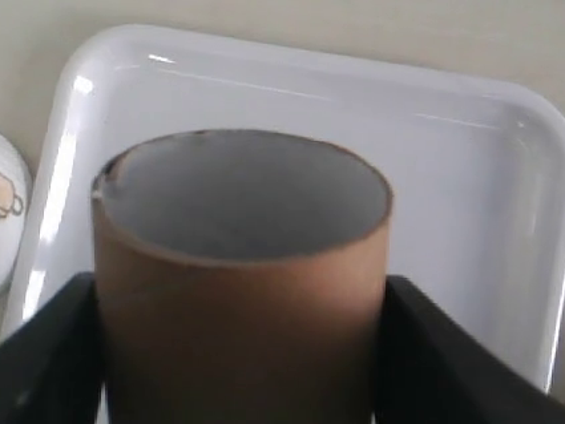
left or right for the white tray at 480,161 Should be right.
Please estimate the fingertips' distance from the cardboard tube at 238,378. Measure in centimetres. Around 3.5 centimetres to the cardboard tube at 238,378.
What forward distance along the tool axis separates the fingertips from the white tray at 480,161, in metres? Approximately 0.116 metres.
